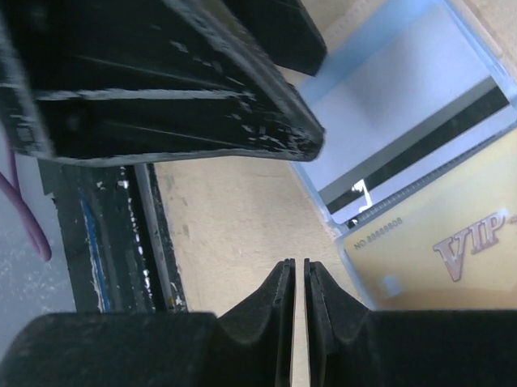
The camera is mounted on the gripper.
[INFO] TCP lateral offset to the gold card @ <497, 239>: 0.073m right.
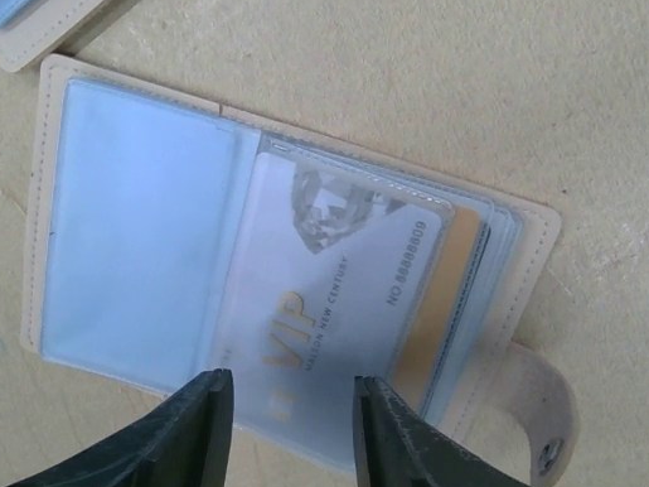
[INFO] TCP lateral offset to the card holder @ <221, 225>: 0.022m left.
